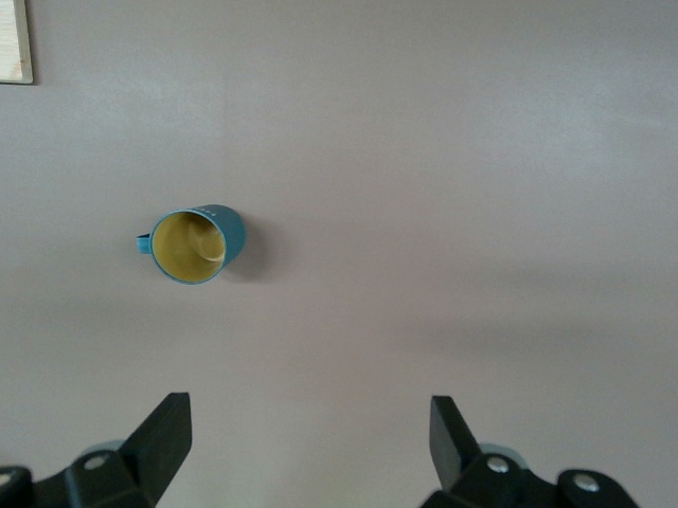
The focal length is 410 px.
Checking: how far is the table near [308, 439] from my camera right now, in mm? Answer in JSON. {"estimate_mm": 590}
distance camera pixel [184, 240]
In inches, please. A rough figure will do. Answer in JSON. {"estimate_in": 20}
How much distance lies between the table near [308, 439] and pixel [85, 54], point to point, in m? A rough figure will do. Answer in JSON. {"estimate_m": 0.58}
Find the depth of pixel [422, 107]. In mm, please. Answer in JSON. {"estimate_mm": 490}
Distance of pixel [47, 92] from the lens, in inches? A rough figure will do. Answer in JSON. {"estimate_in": 20}
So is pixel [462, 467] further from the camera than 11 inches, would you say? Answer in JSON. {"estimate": false}
